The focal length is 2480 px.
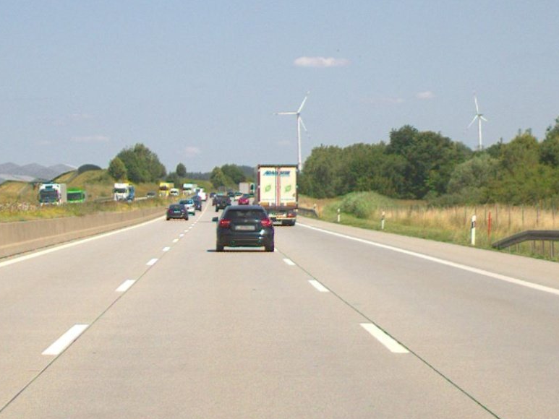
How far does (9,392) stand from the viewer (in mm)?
18941

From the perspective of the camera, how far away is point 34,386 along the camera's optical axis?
1987 cm

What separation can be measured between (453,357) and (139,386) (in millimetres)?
4743

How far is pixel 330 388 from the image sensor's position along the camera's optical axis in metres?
19.7

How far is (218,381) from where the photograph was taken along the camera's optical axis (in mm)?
20187

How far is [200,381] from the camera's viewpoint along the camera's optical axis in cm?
2015

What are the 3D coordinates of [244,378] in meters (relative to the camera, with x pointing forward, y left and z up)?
(20.71, 0.29, -1.41)

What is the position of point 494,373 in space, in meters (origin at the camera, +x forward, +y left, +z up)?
(21.42, -1.86, -1.41)

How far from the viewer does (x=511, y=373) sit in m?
21.5

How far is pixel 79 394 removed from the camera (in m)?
19.0

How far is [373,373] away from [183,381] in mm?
1991

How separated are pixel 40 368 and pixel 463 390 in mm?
4290

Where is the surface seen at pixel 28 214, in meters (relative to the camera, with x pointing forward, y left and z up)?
(72.00, 7.31, -0.15)

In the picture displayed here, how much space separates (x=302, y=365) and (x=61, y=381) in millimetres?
3125

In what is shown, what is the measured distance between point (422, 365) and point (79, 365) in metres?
3.10

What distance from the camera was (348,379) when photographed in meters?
20.9

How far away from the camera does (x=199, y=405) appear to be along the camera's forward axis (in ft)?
59.0
